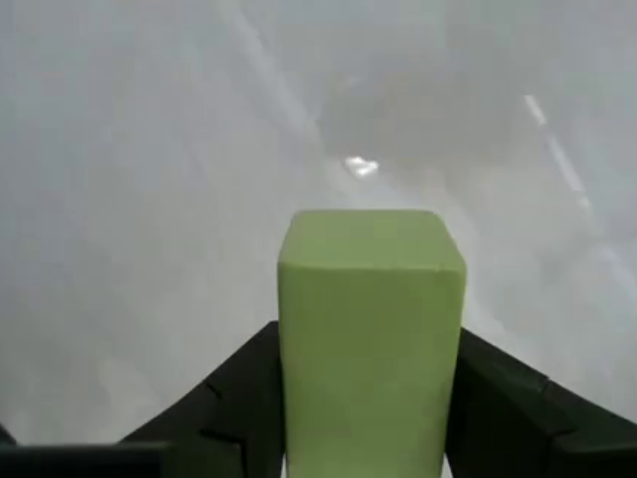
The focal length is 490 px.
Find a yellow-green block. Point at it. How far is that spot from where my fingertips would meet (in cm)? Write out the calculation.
Where the fingertips would meet: pixel (370, 348), depth: about 10.9 cm
Yellow-green block: pixel (371, 261), depth: about 7.7 cm
Ahead = object depth - fingertip depth = 7.7 - 10.9 = -3.2 cm
Right of the fingertips: about -0.3 cm
Down from the fingertips: about -1.9 cm
Total distance = sqrt(ahead^2 + right^2 + down^2) = sqrt((-3.2)^2 + (-0.3)^2 + (-1.9)^2) = 3.7 cm
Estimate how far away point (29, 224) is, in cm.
30.2
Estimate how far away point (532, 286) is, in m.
0.263
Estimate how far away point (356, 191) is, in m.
0.260
